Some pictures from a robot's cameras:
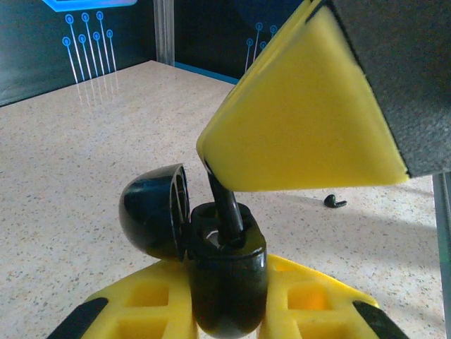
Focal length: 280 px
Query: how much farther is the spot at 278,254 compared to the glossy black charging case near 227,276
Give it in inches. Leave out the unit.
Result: 9.3
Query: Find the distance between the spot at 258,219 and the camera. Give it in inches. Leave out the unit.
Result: 13.1
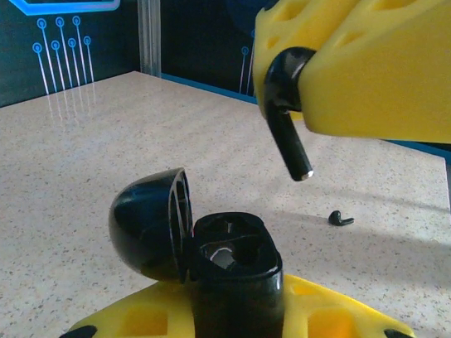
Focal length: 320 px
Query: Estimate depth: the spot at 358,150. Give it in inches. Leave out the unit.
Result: 21.3
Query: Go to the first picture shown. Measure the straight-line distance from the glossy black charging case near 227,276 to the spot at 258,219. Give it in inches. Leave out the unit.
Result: 11.0
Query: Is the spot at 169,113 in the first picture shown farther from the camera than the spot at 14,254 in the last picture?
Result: Yes.
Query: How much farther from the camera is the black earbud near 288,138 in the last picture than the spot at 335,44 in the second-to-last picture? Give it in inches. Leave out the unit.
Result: 1.4
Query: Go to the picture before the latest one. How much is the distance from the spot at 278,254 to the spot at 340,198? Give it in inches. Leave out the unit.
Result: 5.5
